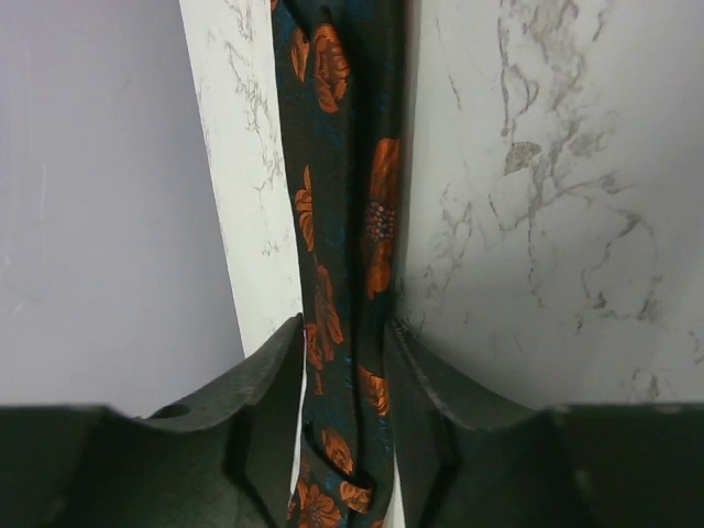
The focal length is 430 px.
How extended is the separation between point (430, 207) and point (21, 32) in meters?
0.32

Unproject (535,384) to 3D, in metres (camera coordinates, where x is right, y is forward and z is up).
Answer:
(0.045, 0.103, -0.029)

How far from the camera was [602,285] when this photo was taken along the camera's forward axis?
0.268 ft

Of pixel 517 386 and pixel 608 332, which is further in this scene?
pixel 517 386

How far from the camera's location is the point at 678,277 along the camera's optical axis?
0.231 ft

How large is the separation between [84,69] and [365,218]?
0.962ft

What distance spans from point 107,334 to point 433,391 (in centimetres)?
38.9

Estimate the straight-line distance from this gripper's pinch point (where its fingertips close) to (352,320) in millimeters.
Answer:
3

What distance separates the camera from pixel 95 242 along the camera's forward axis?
1.160 ft

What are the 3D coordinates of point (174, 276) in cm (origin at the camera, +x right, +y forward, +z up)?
(-16.4, 40.1, -1.1)

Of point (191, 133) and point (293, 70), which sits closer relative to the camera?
point (293, 70)

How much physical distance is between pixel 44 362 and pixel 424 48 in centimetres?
41.0

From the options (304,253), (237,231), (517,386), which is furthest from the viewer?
(237,231)

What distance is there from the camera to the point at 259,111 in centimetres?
20.3

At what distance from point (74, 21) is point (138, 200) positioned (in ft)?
0.43

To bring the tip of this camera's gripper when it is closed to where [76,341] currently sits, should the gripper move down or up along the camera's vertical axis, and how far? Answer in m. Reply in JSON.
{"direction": "down", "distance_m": 0.047}

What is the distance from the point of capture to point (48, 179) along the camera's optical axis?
1.052ft

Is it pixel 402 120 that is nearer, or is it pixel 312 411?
pixel 402 120

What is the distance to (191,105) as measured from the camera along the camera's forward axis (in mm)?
352

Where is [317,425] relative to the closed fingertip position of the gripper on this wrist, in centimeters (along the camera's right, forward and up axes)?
(-1.4, 5.8, -5.7)

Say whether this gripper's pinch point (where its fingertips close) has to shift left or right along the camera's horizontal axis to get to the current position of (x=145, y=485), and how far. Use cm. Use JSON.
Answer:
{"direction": "left", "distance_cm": 1.6}

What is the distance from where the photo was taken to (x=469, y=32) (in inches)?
3.60

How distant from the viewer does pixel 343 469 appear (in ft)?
0.63

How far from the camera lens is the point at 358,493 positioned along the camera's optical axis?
7.26 inches

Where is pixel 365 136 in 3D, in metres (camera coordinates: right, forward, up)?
(0.004, 0.119, 0.036)

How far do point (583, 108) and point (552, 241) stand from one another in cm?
2.6

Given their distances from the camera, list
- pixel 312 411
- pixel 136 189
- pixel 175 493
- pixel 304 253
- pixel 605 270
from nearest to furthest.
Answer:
pixel 175 493 → pixel 605 270 → pixel 304 253 → pixel 312 411 → pixel 136 189
